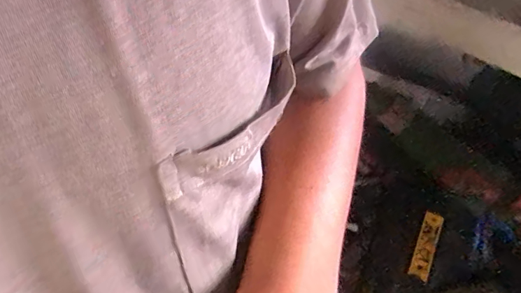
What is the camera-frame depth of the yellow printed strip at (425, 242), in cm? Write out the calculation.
Edge pixels: (435, 213), (417, 278)
Actual size across the view ≈ 20.2 cm
Size in pixels = √((435 - 417)² + (278 - 213)²) = 67 px
Focal length ≈ 420 px
Depth = focal length · actual size / size in pixels = 420 · 20.2 / 67 = 126.6 cm
